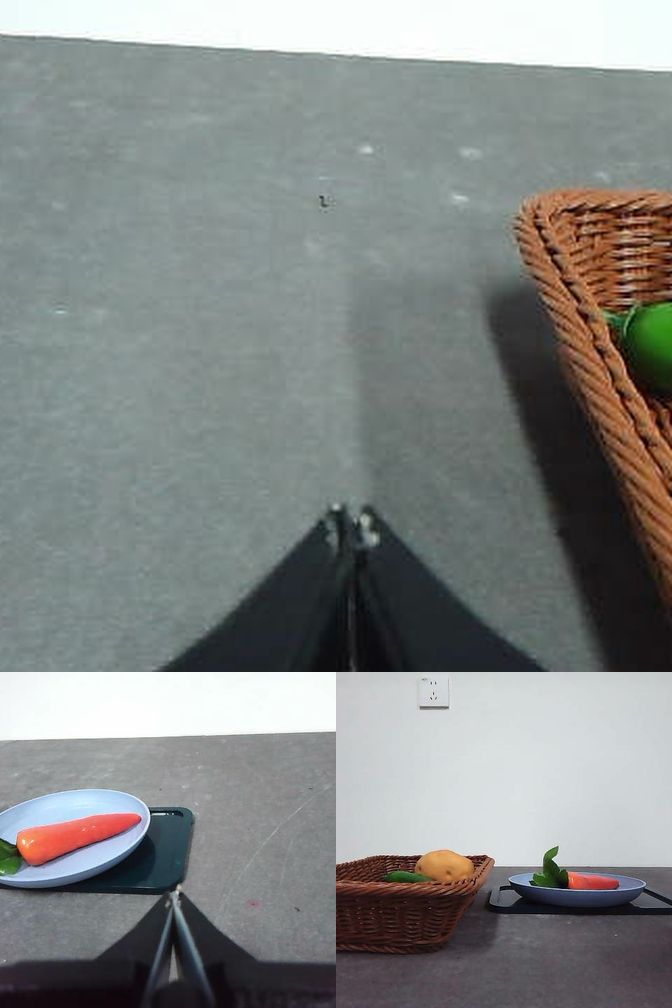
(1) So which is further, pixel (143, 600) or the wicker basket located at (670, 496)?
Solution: pixel (143, 600)
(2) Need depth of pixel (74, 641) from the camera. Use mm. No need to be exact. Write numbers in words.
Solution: two hundred fifty-five millimetres
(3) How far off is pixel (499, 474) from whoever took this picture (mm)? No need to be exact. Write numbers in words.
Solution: three hundred twenty-five millimetres
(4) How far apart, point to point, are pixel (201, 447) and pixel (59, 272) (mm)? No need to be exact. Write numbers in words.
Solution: one hundred forty millimetres
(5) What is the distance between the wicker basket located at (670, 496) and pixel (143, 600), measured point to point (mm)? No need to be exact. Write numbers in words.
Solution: one hundred forty-six millimetres
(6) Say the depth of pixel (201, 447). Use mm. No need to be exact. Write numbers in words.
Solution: three hundred twenty-seven millimetres
